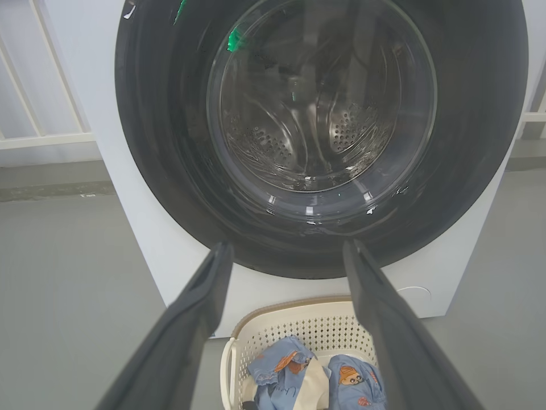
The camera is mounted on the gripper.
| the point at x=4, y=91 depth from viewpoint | 1065 mm |
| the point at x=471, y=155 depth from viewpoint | 348 mm |
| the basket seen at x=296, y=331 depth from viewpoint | 560 mm |
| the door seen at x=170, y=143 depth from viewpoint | 363 mm |
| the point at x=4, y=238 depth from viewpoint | 1047 mm |
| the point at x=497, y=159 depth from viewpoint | 339 mm |
